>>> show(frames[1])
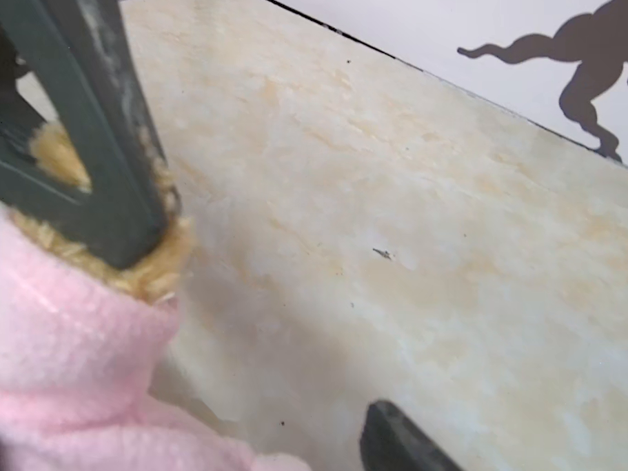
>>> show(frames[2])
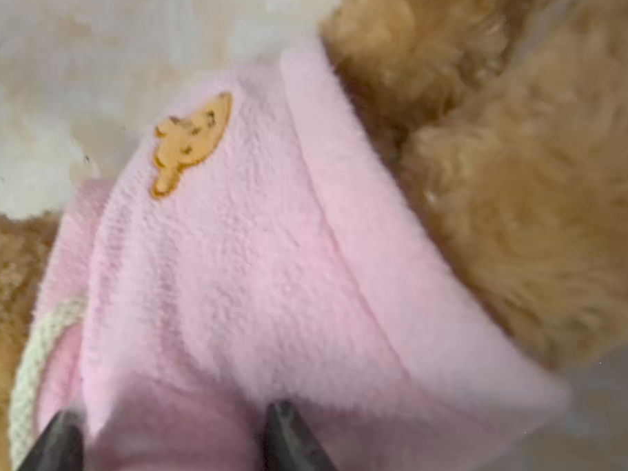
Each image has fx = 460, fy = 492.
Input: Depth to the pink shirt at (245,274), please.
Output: 10.0 centimetres
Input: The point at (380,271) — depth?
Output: 9.5 centimetres
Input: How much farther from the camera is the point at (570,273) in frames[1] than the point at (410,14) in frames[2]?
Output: 31.9 centimetres
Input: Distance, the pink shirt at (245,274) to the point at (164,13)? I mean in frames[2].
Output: 21.2 centimetres
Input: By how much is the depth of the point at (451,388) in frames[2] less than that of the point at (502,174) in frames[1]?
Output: 41.7 centimetres
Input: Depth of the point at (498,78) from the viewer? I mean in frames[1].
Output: 63.6 centimetres
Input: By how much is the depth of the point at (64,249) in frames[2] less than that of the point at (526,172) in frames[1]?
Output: 41.1 centimetres
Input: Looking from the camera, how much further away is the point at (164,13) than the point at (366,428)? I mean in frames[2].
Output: 15.2 centimetres
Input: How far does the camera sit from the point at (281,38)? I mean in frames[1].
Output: 63.9 centimetres
